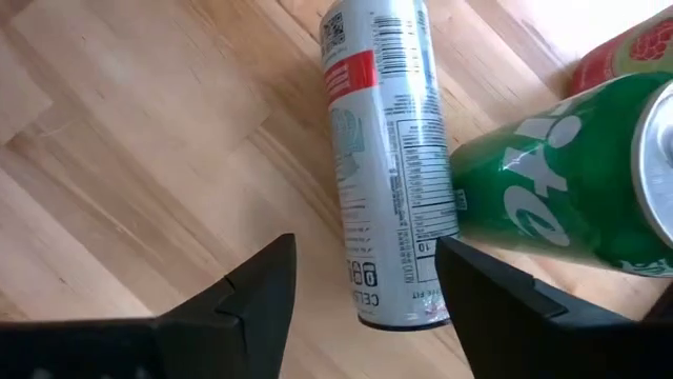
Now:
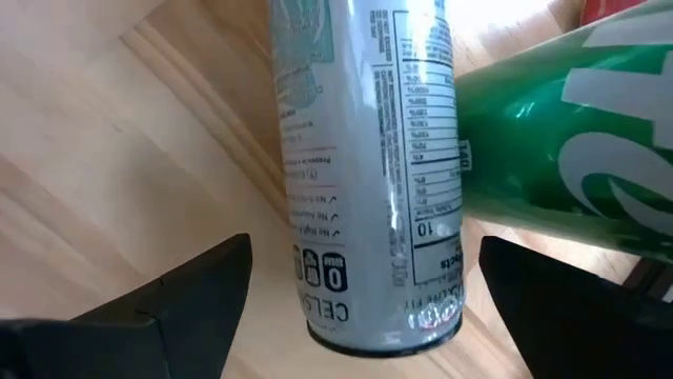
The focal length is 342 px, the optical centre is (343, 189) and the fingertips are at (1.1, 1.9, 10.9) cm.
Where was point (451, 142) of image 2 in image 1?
[441, 193]
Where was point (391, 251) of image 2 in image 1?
[402, 260]
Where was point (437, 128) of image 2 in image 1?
[429, 185]
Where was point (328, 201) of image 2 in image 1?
[364, 230]
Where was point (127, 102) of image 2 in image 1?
[249, 174]
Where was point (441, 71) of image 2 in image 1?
[432, 150]
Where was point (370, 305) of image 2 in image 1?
[391, 295]
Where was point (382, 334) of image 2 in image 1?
[400, 314]
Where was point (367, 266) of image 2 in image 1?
[388, 270]
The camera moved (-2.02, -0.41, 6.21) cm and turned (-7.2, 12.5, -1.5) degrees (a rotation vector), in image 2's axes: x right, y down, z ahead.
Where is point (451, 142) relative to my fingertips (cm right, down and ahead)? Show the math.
In image 1: (441, 193)
Lens distortion: small
Corrected for the turn = (441, 193) rotated by (7.2, -12.5, 1.5) degrees = (365, 152)
Shift in x = 365 − 451 = -86 px
Pixels from centre = 365 − 343 = 22 px
Depth = (focal length × move right − pixels from centre × move ahead) / shift = (342 × (-2.02) − 22 × 6.21) / (-86) = (-690.84 − 136.62) / (-86) = -827.46 / (-86) = 9.6 cm
Right of the camera = (x − centre x) × depth / focal length = (451 − 343) × 9.6 / 342 = 3.0 cm
Down from the camera = (y − centre y) × depth / focal length = (142 − 189) × 9.6 / 342 = -1.3 cm
From the fingertips = (right, down, depth) − fingertips = (3.0, -1.3, 9.6) − (1.1, 1.9, 10.9) = (1.9, -3.2, -1.3) cm
If I closed now, would that point be between the fingertips? no
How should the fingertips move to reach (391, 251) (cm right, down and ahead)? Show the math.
In image 1: (402, 260)
Lens distortion: small
Corrected for the turn = (402, 260) rotated by (7.2, -12.5, 1.5) degrees = (325, 216)
Shift in x = 325 − 391 = -66 px
Pixels from centre = 325 − 343 = -18 px
Depth = (focal length × move right − pixels from centre × move ahead) / shift = (342 × (-2.02) − (-18) × 6.21) / (-66) = (-690.84 − (-111.78)) / (-66) = -579.06 / (-66) = 8.8 cm
Right of the camera = (x − centre x) × depth / focal length = (391 − 343) × 8.8 / 342 = 1.2 cm
Down from the camera = (y − centre y) × depth / focal length = (251 − 189) × 8.8 / 342 = 1.6 cm
From the fingertips = (right, down, depth) − fingertips = (1.2, 1.6, 8.8) − (1.1, 1.9, 10.9) = (0.1, -0.3, -2.1) cm
If I closed now, would that point be between the fingertips? yes
